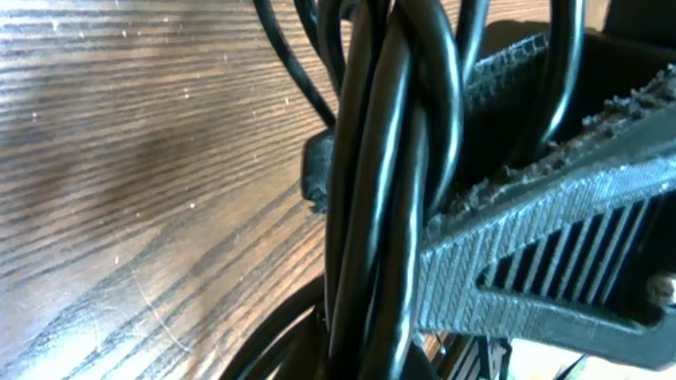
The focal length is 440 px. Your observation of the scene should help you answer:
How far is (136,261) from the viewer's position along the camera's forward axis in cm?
15.4

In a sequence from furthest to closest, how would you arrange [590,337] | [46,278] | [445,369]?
1. [445,369]
2. [46,278]
3. [590,337]

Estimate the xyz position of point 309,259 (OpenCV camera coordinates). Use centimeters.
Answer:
(-1.4, 3.6, 22.8)

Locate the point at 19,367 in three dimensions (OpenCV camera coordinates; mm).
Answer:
(-89, 49, 129)

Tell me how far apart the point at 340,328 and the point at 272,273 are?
15.0 centimetres

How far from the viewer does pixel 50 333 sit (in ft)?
0.442

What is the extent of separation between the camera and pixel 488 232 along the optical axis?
7.1cm

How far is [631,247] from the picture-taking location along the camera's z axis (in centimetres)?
8.8

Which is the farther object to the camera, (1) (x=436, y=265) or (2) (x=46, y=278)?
(2) (x=46, y=278)

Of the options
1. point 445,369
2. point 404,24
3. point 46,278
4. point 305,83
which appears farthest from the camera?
point 445,369

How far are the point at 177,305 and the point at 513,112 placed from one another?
136mm

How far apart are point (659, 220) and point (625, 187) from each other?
2.2cm

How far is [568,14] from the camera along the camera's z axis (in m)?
0.065

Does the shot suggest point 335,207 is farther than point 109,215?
No

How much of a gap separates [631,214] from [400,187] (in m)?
0.058

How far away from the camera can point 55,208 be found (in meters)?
0.133

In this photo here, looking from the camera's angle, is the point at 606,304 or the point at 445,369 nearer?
the point at 606,304

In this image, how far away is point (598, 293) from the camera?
0.090 meters

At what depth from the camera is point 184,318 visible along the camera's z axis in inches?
6.73

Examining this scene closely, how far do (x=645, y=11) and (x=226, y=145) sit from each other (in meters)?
0.150

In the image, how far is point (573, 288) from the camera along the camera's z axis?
0.281 ft

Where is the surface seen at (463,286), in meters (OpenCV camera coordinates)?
(0.022, 0.017, 0.075)

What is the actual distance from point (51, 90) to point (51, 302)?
0.204 feet
